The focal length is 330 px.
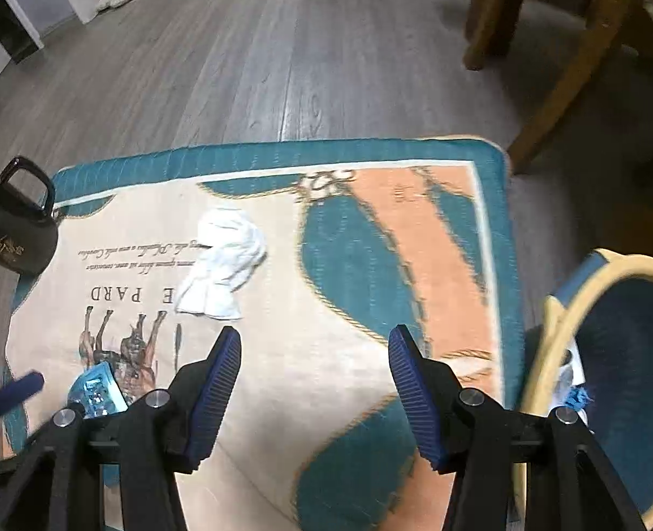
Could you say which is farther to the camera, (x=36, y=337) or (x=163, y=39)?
(x=163, y=39)

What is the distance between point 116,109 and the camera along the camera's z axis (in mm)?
689

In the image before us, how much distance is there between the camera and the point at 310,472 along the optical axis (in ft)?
0.643

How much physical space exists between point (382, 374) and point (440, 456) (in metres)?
0.153

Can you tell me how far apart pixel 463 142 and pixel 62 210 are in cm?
43.5

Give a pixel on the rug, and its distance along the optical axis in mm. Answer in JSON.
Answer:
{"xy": [373, 236], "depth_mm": 248}

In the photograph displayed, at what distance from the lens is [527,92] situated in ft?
1.932

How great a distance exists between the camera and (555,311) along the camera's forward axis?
187 mm

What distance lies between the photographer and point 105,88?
2.428ft

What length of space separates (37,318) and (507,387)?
43.6 centimetres

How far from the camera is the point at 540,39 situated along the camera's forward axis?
0.667m

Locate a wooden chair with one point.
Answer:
[598,35]

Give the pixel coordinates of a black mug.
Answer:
[2,224]

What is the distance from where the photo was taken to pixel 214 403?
0.289 feet

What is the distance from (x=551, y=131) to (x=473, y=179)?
0.291m

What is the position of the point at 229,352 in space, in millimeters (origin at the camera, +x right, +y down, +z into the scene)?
(-32, 29, 106)

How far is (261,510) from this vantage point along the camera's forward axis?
0.187m

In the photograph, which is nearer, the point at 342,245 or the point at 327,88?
the point at 342,245

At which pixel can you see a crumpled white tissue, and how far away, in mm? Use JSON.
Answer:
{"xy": [226, 271], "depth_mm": 241}

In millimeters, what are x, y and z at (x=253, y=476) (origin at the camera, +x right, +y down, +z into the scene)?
(-50, 150, 197)

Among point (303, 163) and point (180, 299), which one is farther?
point (303, 163)
